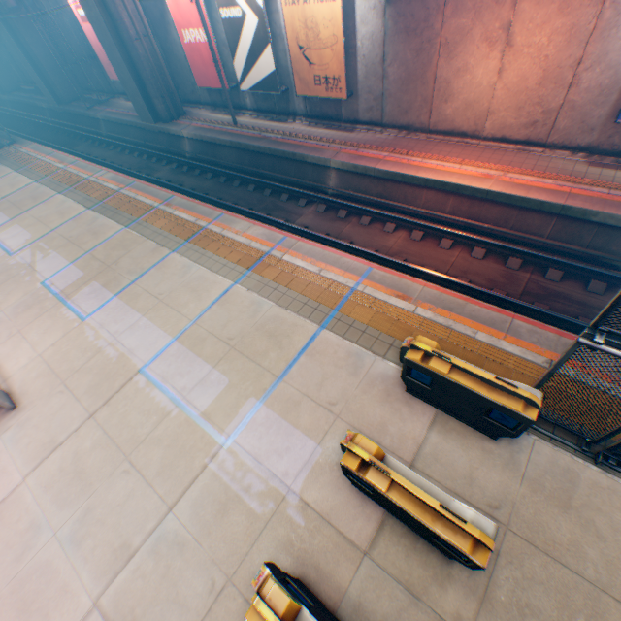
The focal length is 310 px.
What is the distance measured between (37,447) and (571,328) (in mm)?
12468

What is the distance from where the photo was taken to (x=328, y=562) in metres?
4.67

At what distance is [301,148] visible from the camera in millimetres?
13570

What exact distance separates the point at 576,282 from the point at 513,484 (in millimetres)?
6531

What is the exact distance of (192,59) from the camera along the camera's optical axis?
1600 cm

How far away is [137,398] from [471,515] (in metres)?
6.67

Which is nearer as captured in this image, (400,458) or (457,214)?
(400,458)

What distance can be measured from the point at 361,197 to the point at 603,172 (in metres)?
7.44

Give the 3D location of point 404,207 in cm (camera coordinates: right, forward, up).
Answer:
(346, 1148, 382)

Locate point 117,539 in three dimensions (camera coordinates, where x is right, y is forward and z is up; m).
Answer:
(-3.28, 5.29, -3.91)

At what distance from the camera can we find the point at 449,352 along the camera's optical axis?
21.3 ft

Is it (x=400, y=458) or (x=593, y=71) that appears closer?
(x=400, y=458)

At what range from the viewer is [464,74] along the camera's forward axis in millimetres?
10328

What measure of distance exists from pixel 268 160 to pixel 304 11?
5.40 metres

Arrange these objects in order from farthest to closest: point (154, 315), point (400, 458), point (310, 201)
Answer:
point (310, 201), point (154, 315), point (400, 458)

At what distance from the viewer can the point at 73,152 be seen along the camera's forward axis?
20.7 m

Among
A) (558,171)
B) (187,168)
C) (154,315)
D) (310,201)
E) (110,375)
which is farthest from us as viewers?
(187,168)

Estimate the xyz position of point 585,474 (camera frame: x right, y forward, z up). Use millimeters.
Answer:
(4295, 4848, -2568)

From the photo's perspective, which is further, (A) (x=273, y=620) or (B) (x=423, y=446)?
(B) (x=423, y=446)

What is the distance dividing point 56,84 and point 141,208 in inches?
853

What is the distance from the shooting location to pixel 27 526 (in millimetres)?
5645

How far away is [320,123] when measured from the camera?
14.7 metres

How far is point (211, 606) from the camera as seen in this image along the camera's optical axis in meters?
4.56
